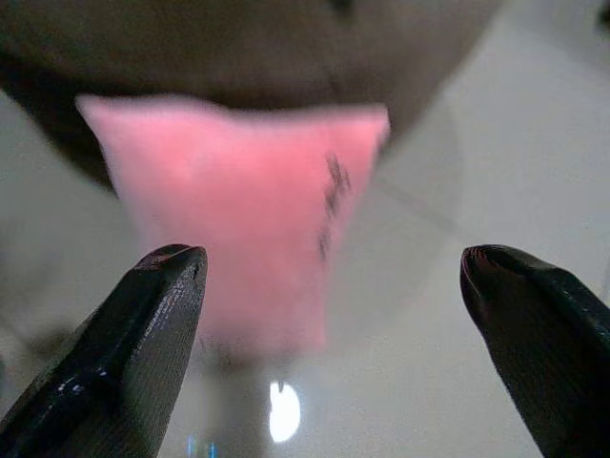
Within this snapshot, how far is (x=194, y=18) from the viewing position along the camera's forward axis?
1.165 ft

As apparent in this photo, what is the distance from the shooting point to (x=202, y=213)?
37.4cm

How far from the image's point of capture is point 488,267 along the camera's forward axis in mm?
90

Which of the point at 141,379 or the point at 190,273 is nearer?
the point at 141,379

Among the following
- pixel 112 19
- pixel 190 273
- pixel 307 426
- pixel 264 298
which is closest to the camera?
pixel 190 273

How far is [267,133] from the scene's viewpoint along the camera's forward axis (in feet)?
1.233

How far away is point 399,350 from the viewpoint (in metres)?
0.611

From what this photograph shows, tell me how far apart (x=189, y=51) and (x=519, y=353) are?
369 millimetres

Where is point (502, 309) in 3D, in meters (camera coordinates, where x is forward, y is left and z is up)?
(0.085, -0.044, -0.018)

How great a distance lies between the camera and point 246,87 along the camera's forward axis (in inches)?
14.71

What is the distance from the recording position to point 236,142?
1.196 feet

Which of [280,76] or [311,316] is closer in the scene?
[280,76]

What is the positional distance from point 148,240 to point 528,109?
869 millimetres

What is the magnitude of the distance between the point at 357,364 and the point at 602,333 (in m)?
0.571

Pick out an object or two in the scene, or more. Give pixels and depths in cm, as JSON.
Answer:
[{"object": "pink pillow", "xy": [239, 219], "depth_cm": 38.1}]

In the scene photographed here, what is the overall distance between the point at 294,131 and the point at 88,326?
338 millimetres

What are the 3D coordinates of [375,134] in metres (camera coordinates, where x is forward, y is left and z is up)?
(0.395, -0.073, 0.095)

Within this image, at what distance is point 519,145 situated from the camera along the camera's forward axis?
835 mm
